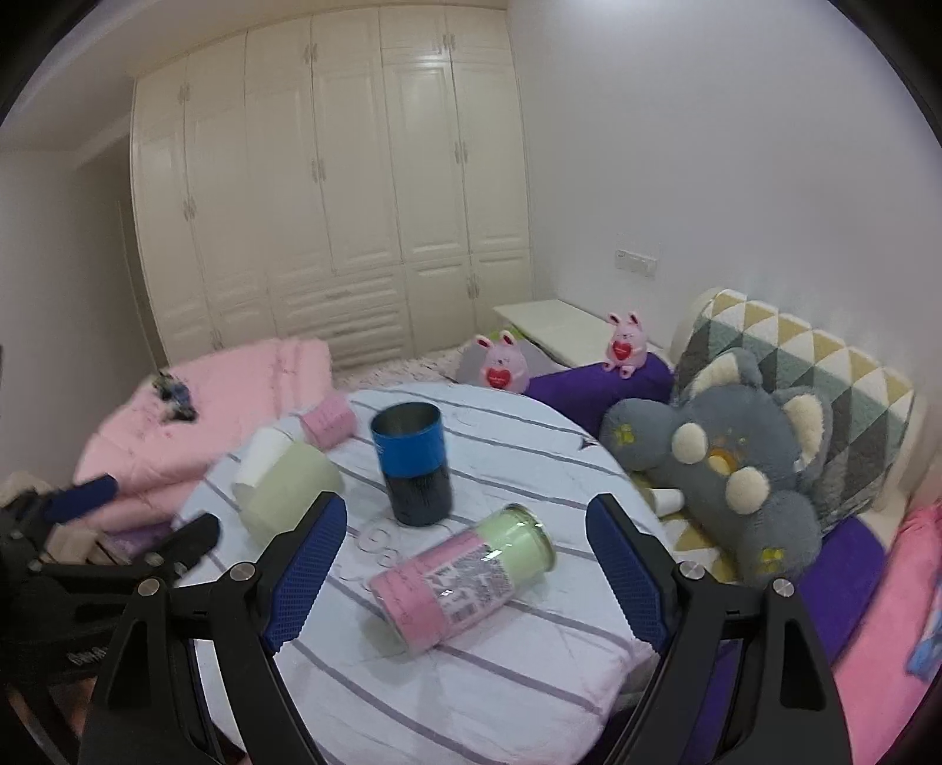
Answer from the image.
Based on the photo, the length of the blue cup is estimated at 120 millimetres.
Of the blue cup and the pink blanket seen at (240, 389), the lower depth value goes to the blue cup.
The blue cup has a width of 58 millimetres.
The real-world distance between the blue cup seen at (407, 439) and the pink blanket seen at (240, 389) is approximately 1053 millimetres.
